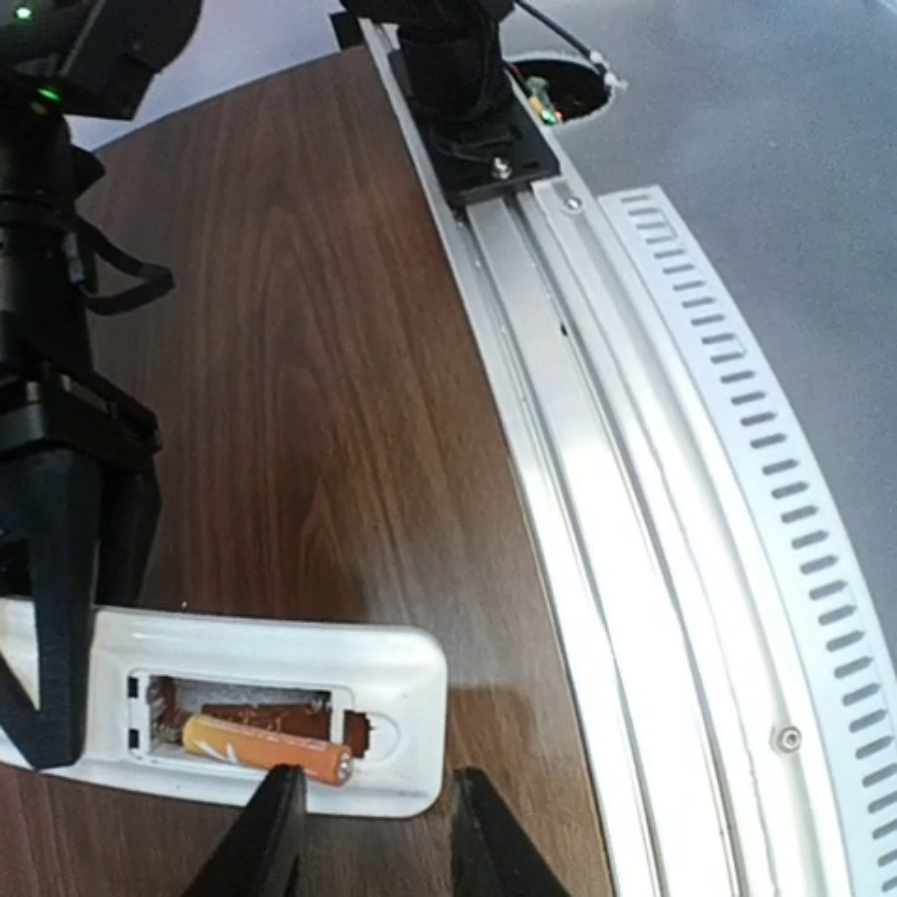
From the middle of the image, which direction, left or right, should a sideways sweep go so that it reaches the border having never met the remote control? Return JSON.
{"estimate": "right"}
To push the remote control off the farther of the photo's left and right edges, which side of it do I poke, left or right? Return JSON.
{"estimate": "left"}
